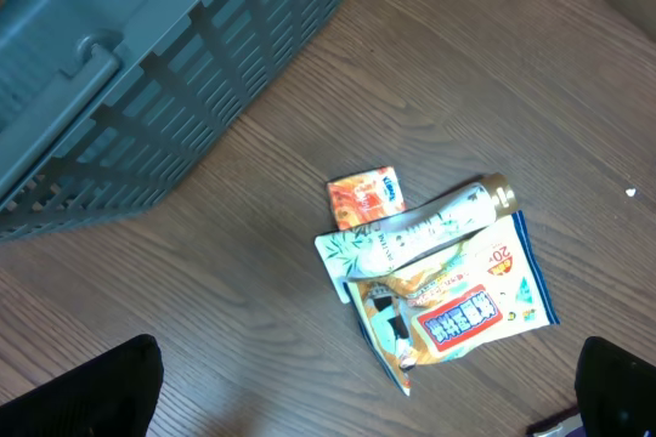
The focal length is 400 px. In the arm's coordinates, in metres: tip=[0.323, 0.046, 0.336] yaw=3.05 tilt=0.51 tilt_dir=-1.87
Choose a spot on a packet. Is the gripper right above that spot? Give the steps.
Packet: pixel (366, 194)
Where the gripper would land: (327, 262)
Error right in the picture ~ 0.040 m
Error up in the picture ~ 0.072 m
Picture right, in the arm's axes = (cos(yaw), sin(yaw)) = (cos(3.05), sin(3.05)) = (-0.996, 0.091)
Picture up, in the arm's axes = (-sin(yaw), cos(yaw)) = (-0.091, -0.996)
Move = error right * picture right + error up * picture up = 0.040 * (-0.996, 0.091) + 0.072 * (-0.091, -0.996) = (-0.046, -0.068) m
Goal = tip + move = (0.323, 0.046) + (-0.046, -0.068) = (0.277, -0.022) m
Distance to move = sqrt((-0.046)**2 + (-0.068)**2) = 0.082 m
Lined up (within 0.02 m)? 0.082 >= 0.02, so no
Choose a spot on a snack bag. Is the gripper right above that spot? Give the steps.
Snack bag: pixel (465, 298)
Where the gripper would land: (327, 262)
Error right in the picture ~ 0.146 m
Error up in the picture ~ -0.036 m
Picture right, in the arm's axes = (cos(yaw), sin(yaw)) = (cos(3.05), sin(3.05)) = (-0.996, 0.091)
Picture up, in the arm's axes = (-sin(yaw), cos(yaw)) = (-0.091, -0.996)
Move = error right * picture right + error up * picture up = 0.146 * (-0.996, 0.091) + (-0.036) * (-0.091, -0.996) = (-0.142, 0.049) m
Goal = tip + move = (0.323, 0.046) + (-0.142, 0.049) = (0.181, 0.095) m
Distance to move = sqrt((-0.142)**2 + 0.049**2) = 0.150 m
Lined up (within 0.02 m)? 0.150 >= 0.02, so no
